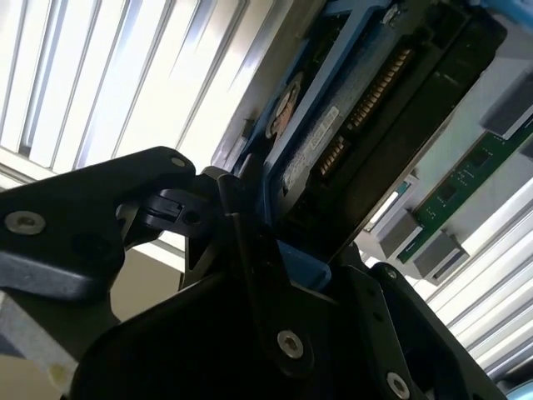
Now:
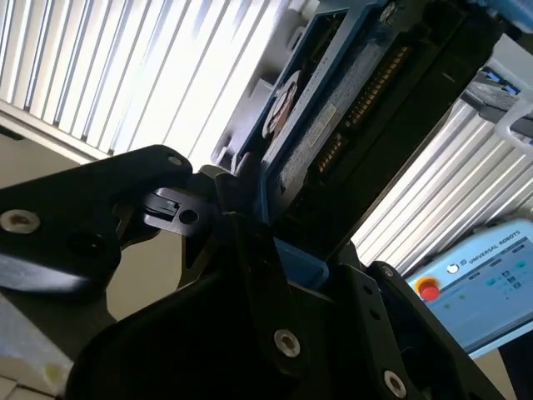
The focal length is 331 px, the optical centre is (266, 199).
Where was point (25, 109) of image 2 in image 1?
out of view
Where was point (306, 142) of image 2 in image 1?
moved
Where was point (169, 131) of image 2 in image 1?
[132, 110]
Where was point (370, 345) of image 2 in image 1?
on the gripper
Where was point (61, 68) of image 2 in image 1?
out of view
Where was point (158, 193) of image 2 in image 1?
moved
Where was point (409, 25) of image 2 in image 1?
on the gripper
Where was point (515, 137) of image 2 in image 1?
out of view
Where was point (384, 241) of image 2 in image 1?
[511, 306]
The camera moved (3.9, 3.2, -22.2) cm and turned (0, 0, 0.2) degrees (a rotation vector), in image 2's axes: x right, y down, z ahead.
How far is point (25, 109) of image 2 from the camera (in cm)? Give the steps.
Same point in image 1: out of view, so can't triangulate
Depth: about 44.6 cm
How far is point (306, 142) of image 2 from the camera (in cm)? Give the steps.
Same point in image 1: it moved, so can't triangulate
Depth: about 12.2 cm
